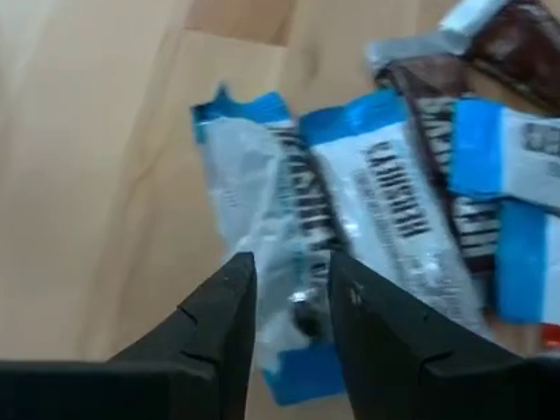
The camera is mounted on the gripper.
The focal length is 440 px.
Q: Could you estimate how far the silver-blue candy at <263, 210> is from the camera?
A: 12 cm
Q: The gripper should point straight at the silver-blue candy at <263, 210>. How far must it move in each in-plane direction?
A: left: 1 cm, up: 1 cm
